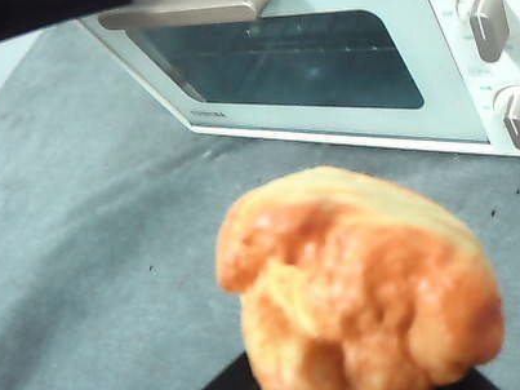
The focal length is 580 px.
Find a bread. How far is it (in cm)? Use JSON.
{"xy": [368, 288], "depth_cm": 8.3}
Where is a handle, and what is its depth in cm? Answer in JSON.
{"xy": [227, 0], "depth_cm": 31.8}
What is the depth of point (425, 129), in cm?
40.2
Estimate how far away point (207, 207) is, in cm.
52.7
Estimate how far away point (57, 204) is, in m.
0.633
